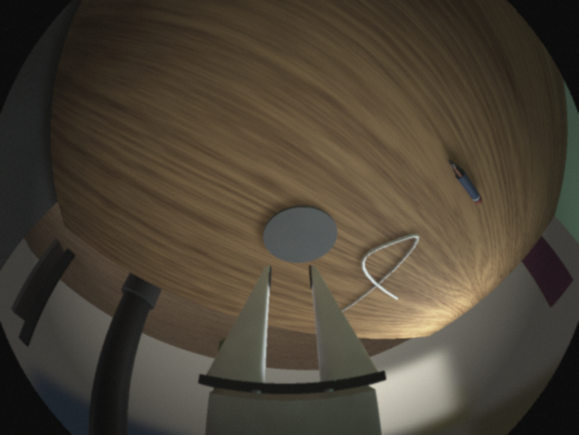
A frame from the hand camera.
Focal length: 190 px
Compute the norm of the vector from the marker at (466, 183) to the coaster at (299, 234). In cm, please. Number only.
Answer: 22.4
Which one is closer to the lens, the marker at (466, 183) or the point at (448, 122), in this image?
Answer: point at (448, 122)
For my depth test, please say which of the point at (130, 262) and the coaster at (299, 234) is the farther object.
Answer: point at (130, 262)
